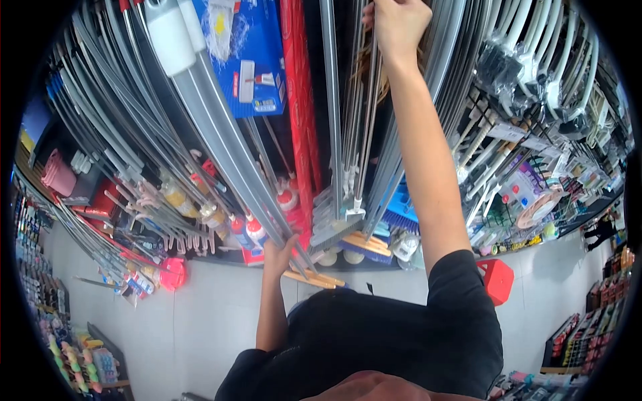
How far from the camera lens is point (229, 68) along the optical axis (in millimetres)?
302

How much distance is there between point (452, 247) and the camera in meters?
0.276

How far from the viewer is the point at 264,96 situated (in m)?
0.380

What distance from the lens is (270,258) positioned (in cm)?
44.8

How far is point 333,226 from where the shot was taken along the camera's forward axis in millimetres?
879

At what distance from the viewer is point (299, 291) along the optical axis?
150.4cm

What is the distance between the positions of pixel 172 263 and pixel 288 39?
1989 millimetres

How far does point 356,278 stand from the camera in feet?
5.017

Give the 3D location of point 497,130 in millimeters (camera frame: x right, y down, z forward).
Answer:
(316, -132, 268)

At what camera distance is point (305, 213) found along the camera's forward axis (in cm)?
84.8

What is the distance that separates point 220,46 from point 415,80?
1.061 ft

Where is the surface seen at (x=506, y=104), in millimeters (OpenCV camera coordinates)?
(414, -225, 297)

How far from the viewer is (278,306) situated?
44.1cm

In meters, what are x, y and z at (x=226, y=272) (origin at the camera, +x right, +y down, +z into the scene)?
(-0.852, 0.602, 1.543)

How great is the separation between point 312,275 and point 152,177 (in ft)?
3.180
